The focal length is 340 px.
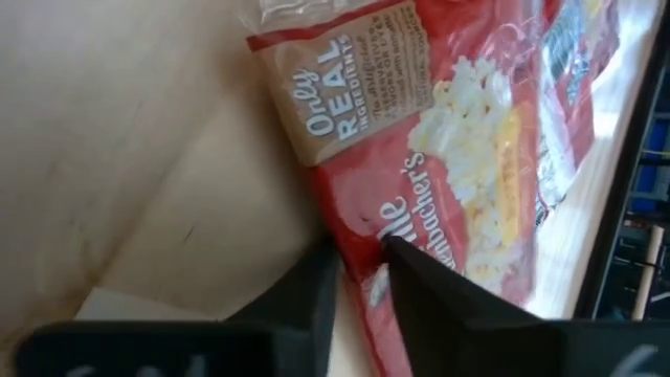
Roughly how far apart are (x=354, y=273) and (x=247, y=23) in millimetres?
69

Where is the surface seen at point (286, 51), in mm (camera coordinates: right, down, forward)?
(-10, -30, 73)

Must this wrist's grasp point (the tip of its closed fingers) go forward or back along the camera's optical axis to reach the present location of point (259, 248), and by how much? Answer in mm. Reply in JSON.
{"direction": "back", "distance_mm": 26}

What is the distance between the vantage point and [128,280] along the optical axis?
2.52 inches

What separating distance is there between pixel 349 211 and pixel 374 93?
0.102 ft

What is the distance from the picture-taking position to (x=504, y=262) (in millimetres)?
148

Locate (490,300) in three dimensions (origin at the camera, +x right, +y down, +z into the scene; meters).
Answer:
(0.030, 0.021, 0.065)

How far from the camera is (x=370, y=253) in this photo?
9.8 cm

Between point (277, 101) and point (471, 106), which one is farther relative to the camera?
point (471, 106)

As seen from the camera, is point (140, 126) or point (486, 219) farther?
point (486, 219)

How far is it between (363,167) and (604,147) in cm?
40.2

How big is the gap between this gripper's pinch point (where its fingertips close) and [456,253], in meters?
0.04

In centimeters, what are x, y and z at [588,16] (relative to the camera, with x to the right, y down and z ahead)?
(12.9, -8.8, 16.9)

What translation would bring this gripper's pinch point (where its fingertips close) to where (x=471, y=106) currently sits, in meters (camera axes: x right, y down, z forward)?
(0.035, -0.046, 0.003)

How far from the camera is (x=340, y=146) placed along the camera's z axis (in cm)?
8.5

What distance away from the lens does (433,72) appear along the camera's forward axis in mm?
98

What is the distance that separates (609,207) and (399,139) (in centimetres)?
51.0

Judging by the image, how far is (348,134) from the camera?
8.5 cm

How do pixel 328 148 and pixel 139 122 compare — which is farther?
pixel 328 148

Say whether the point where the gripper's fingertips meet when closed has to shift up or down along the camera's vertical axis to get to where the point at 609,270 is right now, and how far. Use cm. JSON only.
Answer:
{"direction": "down", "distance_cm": 8.9}

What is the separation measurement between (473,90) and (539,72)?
49mm

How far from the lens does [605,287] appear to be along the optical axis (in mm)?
445

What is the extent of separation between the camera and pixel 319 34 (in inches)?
3.03

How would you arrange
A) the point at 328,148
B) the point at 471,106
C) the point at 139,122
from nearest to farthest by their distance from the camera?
the point at 139,122, the point at 328,148, the point at 471,106

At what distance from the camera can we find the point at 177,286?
0.07 metres

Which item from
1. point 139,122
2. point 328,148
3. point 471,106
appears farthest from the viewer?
point 471,106
